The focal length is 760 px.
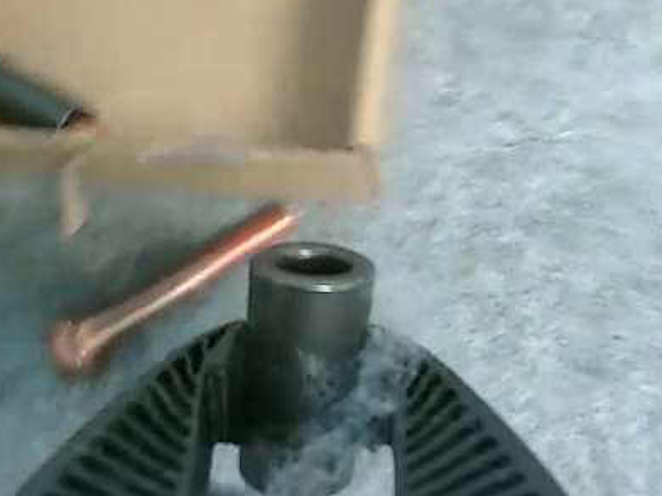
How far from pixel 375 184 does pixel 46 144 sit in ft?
0.273

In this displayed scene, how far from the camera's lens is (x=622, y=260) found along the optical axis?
209 millimetres

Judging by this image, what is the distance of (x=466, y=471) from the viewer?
3.75 inches

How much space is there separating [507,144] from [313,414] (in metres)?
0.134

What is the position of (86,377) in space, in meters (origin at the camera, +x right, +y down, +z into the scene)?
(-0.068, 0.036, 0.216)

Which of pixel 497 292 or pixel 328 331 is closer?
pixel 328 331

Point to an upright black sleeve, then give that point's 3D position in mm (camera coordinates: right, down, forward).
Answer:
(311,311), at (-3, 9, 105)

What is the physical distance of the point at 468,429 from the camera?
102mm

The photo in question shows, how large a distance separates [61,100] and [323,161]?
9.1cm

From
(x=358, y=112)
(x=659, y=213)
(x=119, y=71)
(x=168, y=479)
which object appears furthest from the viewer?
(x=119, y=71)

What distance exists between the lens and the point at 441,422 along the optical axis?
0.342 ft

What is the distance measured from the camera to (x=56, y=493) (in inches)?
3.39

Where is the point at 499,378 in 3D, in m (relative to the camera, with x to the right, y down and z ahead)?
(0.045, 0.035, 0.207)

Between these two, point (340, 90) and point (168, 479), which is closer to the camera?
point (168, 479)

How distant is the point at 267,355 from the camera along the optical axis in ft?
0.360

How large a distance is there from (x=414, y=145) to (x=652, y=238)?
71 mm

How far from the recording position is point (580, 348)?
0.206m

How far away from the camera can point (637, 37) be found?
0.724 feet
